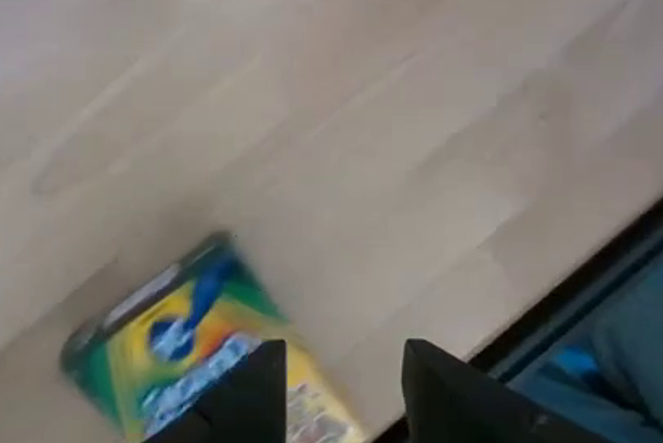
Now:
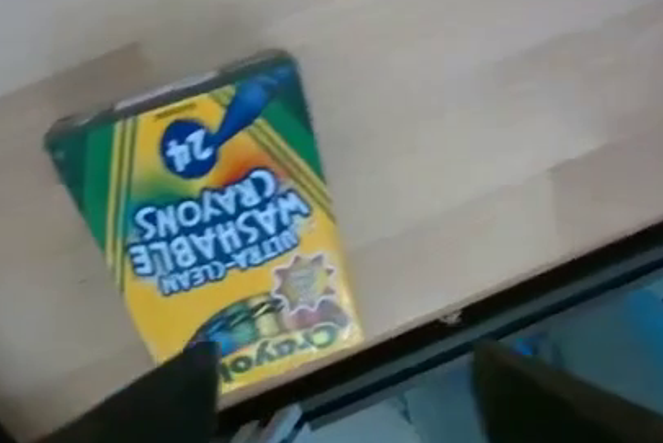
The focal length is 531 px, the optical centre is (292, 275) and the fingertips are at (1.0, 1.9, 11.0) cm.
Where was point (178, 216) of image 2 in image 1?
[176, 393]
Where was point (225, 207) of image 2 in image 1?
[212, 374]
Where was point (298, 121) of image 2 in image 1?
[250, 288]
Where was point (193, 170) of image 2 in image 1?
[179, 353]
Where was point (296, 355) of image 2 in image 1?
out of view
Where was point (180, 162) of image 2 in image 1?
[167, 351]
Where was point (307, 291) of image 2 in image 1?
[303, 415]
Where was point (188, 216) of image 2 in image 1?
[184, 391]
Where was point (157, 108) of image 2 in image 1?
[139, 316]
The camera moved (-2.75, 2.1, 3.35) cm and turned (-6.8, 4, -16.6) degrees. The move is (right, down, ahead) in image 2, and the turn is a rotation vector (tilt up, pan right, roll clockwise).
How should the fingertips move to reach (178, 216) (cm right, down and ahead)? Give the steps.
Match in image 1: (176, 393)
Lens distortion: small
Without the rotation = (176, 393) rotated by (6.8, -4, 16.6) degrees = (119, 287)
Shift in y = 287 - 216 = 71 px
Pixels from centre = 287 - 275 = 12 px
Depth = (focal length · move down - pixels from centre · move ahead) / shift = (531 · 2.1 - 12 · 3.35) / 71 = (1115.1 - 40.2) / 71 = 1074.9 / 71 = 15.1 cm
Right of the camera = (x - centre x) · depth / focal length = (178 - 292) · 15.1 / 531 = -3.2 cm
Down from the camera = (y - centre y) · depth / focal length = (216 - 275) · 15.1 / 531 = -1.7 cm
From the fingertips = (right, down, depth) - fingertips = (-3.2, -1.7, 15.1) - (1.0, 1.9, 11.0) = (-4.2, -3.6, 4.1) cm
If I closed now, would that point be between the fingertips? no
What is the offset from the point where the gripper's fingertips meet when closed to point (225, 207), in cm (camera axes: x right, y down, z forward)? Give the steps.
Match in image 1: (212, 374)
Lens distortion: small
Without the rotation = (212, 374) rotated by (6.8, -4, 16.6) degrees = (159, 279)
Shift in y = 279 - 207 = 72 px
Pixels from centre = 279 - 275 = 4 px
Depth = (focal length · move down - pixels from centre · move ahead) / shift = (531 · 2.1 - 4 · 3.35) / 72 = (1115.1 - 13.4) / 72 = 1101.7 / 72 = 15.3 cm
Right of the camera = (x - centre x) · depth / focal length = (225 - 292) · 15.3 / 531 = -1.9 cm
Down from the camera = (y - centre y) · depth / focal length = (207 - 275) · 15.3 / 531 = -2.0 cm
From the fingertips = (right, down, depth) - fingertips = (-1.9, -2.0, 15.3) - (1.0, 1.9, 11.0) = (-2.9, -3.9, 4.3) cm
If I closed now, would that point be between the fingertips? no
